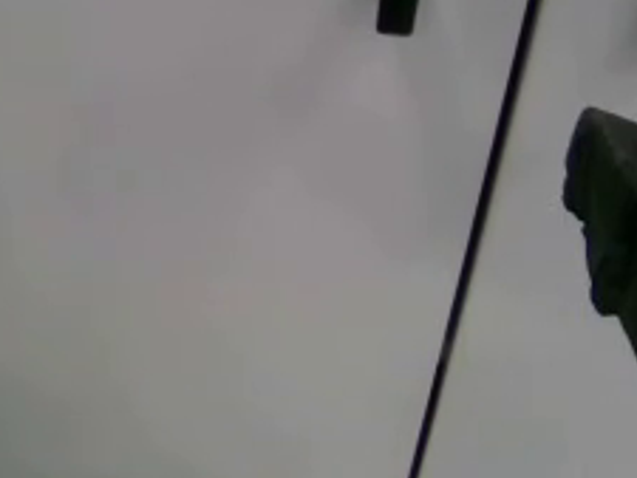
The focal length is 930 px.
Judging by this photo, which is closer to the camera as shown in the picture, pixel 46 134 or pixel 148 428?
pixel 46 134

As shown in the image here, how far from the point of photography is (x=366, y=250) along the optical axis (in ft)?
1.255

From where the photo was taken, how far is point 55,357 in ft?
1.484

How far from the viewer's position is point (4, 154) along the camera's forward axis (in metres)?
0.363

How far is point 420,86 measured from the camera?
325 millimetres

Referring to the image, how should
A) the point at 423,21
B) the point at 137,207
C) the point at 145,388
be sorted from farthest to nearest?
the point at 145,388
the point at 137,207
the point at 423,21

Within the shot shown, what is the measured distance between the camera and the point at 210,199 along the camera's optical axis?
0.369 meters

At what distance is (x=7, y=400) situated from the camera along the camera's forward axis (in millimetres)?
483

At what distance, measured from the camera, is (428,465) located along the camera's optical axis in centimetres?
48.4

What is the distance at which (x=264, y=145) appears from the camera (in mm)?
348

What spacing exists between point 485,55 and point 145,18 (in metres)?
0.116

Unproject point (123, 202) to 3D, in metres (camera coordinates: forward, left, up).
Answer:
(0.375, 0.082, 0.015)

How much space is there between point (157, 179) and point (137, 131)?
0.025 m

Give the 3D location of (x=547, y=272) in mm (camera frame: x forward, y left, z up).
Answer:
(386, -88, -13)

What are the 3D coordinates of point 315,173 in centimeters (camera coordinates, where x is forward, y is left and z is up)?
(35.6, 0.2, 2.5)

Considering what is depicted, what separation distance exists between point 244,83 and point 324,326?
5.19 inches

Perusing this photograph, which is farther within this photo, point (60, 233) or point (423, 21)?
point (60, 233)

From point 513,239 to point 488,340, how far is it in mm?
61

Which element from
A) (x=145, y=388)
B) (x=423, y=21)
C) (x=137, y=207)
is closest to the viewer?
(x=423, y=21)

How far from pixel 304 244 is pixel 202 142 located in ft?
0.208

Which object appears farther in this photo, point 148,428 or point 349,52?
point 148,428

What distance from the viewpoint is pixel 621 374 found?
422mm

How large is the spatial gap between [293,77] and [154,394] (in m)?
0.207
